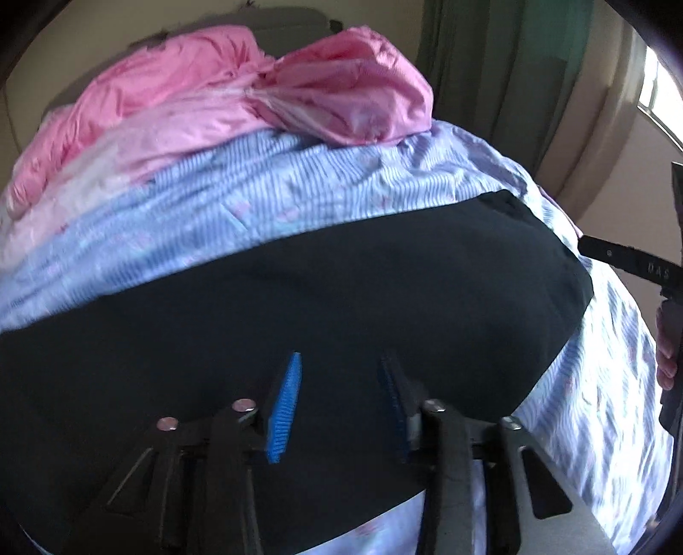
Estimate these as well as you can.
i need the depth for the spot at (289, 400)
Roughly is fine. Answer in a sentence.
The camera sees the spot at (289, 400) at a depth of 9 centimeters.

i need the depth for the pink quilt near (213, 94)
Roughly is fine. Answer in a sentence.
The camera sees the pink quilt near (213, 94) at a depth of 30 centimeters.

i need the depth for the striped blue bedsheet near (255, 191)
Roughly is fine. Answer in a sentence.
The camera sees the striped blue bedsheet near (255, 191) at a depth of 23 centimeters.

